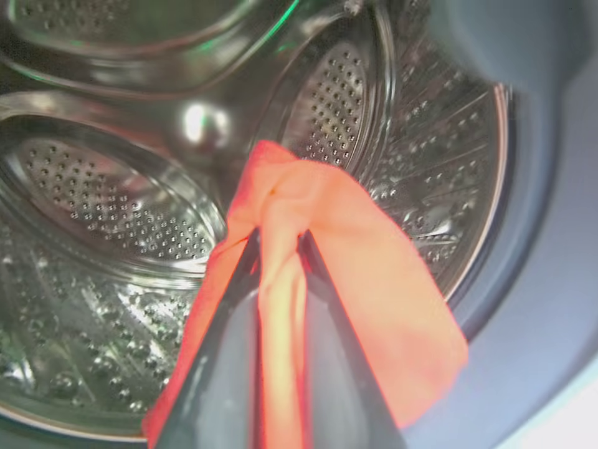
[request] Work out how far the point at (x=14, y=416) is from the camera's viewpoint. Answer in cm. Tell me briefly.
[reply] Around 15.6 cm.
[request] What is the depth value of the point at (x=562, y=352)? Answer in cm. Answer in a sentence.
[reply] That's 16.8 cm.
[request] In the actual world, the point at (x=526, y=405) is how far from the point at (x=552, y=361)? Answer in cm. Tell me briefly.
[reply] roughly 3.1 cm
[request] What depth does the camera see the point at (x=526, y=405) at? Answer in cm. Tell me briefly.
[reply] 18.0 cm from the camera.
